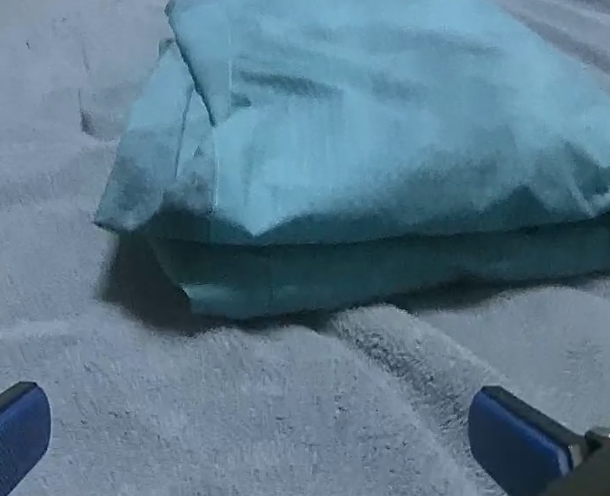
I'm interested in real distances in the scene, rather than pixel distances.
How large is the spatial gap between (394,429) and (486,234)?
0.364 feet

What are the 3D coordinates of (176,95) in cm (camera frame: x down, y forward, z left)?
(-7.2, 29.9, 6.0)

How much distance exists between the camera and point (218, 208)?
25.8cm

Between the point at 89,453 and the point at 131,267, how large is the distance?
12.2 centimetres

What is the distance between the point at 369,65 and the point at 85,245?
184mm

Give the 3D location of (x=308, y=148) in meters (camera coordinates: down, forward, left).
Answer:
(-0.042, 0.274, -0.002)

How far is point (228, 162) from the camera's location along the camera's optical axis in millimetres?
268

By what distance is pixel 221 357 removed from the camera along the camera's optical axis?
28.5cm

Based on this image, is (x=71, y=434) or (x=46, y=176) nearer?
(x=71, y=434)

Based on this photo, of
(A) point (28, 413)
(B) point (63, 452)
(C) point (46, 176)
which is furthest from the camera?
(C) point (46, 176)

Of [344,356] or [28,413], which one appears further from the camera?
[344,356]

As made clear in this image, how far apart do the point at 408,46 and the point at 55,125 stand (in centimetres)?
28.4

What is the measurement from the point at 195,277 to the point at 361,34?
0.553ft

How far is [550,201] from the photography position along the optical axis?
11.75 inches

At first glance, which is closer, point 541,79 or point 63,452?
point 63,452

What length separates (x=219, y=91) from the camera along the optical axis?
11.71 inches

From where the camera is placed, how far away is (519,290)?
0.329m

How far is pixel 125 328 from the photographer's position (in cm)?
29.8

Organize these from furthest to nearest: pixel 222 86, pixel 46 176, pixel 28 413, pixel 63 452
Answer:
pixel 46 176 > pixel 222 86 > pixel 63 452 > pixel 28 413

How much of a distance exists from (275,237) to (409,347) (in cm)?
8.0

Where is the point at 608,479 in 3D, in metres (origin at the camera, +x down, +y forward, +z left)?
(0.034, 0.084, -0.046)

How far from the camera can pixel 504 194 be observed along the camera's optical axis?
0.290 m

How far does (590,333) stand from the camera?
0.986 feet
